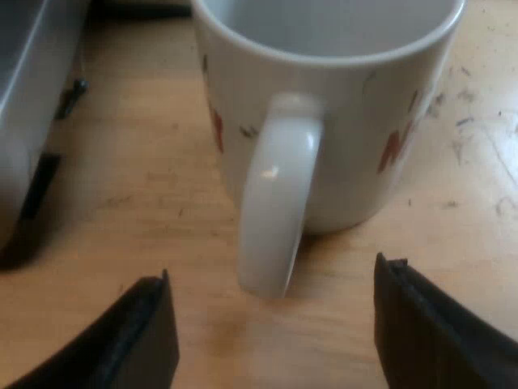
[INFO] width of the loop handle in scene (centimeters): 1.7
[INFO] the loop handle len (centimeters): 6.0
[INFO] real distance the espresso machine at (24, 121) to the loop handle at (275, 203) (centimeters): 11.9
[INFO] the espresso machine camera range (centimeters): 19.1
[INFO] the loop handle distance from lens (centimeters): 12.7
